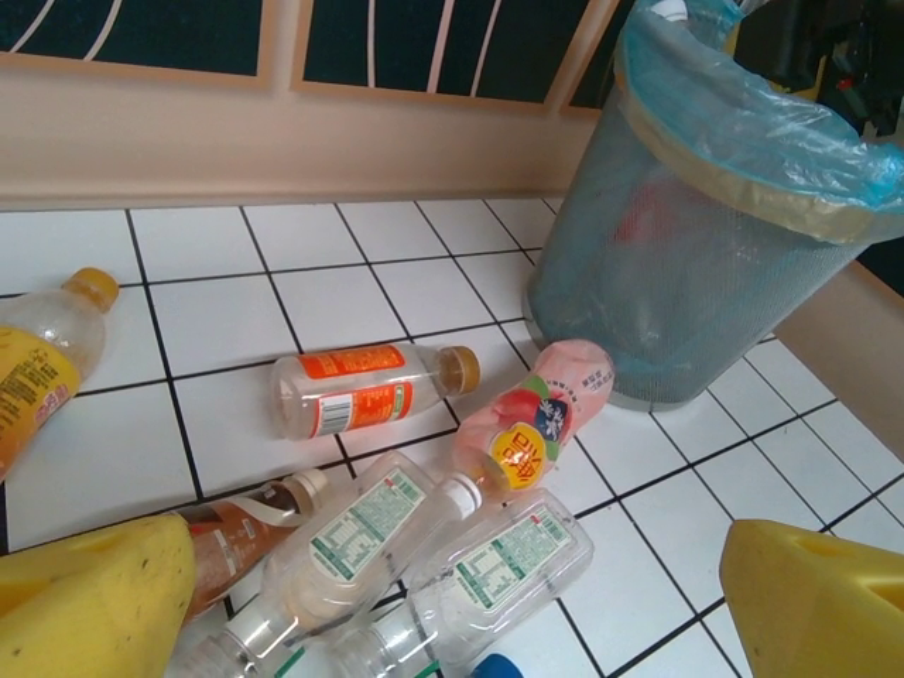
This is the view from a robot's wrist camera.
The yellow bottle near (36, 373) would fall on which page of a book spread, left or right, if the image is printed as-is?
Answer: Left.
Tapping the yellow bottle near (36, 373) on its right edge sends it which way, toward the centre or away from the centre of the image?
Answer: Away from the centre.
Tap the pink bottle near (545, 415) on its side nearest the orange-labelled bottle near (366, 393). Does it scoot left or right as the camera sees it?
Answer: Right.
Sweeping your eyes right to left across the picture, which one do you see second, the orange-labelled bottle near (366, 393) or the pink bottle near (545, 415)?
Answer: The orange-labelled bottle.
